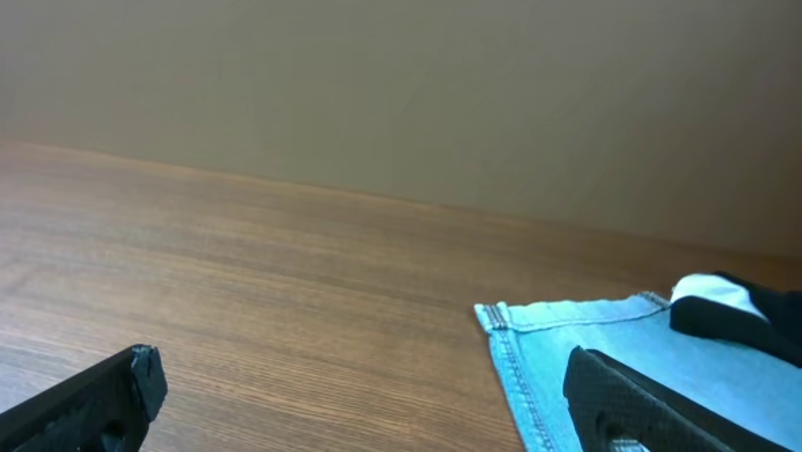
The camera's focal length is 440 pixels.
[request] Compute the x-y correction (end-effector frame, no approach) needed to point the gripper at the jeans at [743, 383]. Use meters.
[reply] 0.294 metres to the right; 0.195 metres down.
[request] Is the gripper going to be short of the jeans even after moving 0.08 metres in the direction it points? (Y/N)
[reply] Y.
